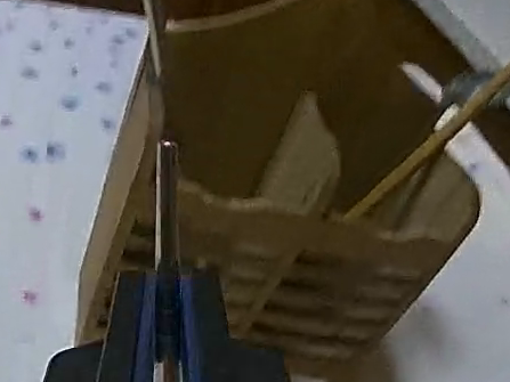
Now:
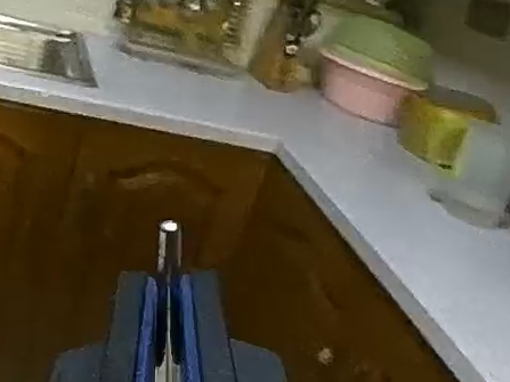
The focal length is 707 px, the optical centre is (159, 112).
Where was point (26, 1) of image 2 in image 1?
out of view
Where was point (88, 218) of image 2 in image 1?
out of view
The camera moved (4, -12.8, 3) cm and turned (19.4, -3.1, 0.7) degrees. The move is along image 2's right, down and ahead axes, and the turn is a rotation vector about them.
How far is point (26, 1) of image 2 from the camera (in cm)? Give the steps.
In image 1: out of view, so can't triangulate
Depth by eye ≈ 163.3 cm
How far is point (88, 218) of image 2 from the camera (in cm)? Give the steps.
In image 1: out of view, so can't triangulate
Depth by eye ≈ 127.3 cm
